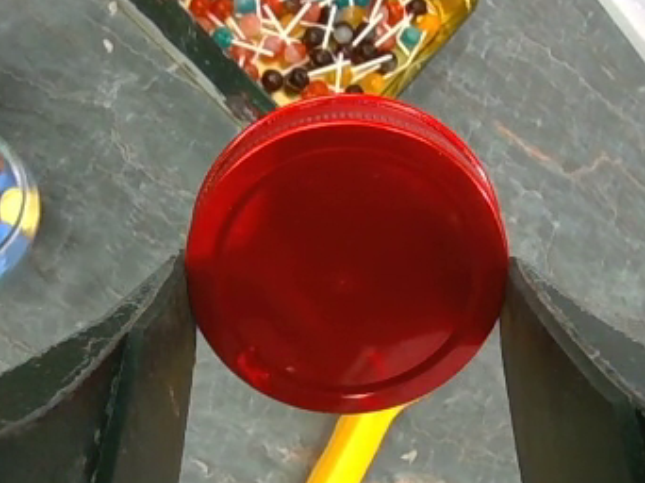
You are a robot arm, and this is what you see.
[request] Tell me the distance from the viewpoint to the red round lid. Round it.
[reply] 14 centimetres
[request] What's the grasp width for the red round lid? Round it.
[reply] 6 centimetres
